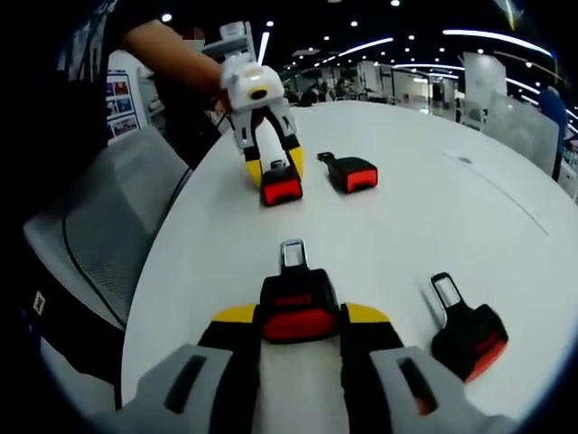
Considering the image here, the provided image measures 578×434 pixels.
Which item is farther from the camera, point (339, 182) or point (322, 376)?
point (339, 182)

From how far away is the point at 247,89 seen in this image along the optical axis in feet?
0.63

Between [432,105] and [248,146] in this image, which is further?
[432,105]

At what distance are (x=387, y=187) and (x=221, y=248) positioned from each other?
0.22 metres

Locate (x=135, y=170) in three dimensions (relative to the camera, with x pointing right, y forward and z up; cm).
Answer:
(-31.8, 27.0, 10.3)

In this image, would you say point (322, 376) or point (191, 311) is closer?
point (322, 376)

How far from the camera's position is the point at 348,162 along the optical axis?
0.24m

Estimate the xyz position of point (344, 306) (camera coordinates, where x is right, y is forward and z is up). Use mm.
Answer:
(29, 105, -51)

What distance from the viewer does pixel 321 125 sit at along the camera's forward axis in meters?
0.61

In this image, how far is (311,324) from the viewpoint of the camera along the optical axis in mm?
99

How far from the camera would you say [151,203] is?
0.29 metres

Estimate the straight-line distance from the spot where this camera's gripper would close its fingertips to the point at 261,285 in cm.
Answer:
4.3

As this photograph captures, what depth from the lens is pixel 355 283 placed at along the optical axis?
0.456ft

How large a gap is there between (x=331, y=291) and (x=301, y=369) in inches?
2.22

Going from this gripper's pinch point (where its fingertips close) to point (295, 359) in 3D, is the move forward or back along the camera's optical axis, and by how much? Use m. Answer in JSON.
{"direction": "back", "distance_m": 0.025}

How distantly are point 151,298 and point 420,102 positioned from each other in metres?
6.37

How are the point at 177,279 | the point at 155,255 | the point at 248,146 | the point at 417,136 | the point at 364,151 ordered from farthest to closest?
the point at 417,136 > the point at 364,151 > the point at 248,146 > the point at 155,255 > the point at 177,279

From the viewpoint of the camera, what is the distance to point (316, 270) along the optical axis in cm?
13.0

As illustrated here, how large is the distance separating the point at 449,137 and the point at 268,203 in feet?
1.97

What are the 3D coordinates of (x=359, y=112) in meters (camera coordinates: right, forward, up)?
(0.308, 0.775, 0.529)

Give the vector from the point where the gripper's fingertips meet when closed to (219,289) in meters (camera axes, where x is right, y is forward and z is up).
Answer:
(-0.073, 0.028, 0.002)

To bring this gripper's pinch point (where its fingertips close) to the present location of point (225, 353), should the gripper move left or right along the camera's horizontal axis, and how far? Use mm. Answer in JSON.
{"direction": "left", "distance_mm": 32}

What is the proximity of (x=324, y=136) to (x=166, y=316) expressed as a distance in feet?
1.64

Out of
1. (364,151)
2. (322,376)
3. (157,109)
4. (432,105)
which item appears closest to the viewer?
(322,376)

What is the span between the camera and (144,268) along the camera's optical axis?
18.7cm

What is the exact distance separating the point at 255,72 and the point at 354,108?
95.7 cm

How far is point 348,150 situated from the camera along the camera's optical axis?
363mm
